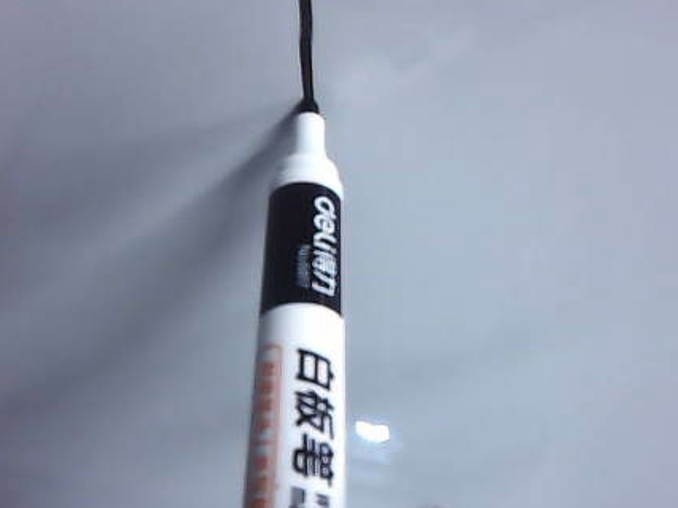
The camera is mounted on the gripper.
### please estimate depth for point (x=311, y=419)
113 mm from the camera.

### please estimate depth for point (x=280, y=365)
117 mm from the camera.

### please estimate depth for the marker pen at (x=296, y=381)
116 mm from the camera.

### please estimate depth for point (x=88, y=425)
276 mm from the camera.

